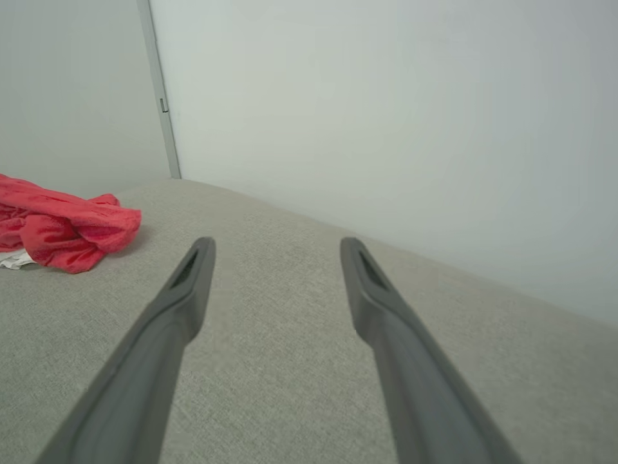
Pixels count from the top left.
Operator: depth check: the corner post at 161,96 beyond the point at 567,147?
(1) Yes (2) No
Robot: (1) Yes
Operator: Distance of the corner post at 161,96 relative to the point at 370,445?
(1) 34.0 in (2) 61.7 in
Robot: (1) 34.0 in
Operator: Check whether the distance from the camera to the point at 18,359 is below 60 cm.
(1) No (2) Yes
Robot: (2) Yes
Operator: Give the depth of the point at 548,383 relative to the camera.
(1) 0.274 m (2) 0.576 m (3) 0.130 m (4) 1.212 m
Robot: (1) 0.274 m
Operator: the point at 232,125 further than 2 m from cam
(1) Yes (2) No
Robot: (2) No
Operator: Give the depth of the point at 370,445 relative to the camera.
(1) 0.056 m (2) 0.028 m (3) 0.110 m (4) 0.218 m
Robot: (4) 0.218 m
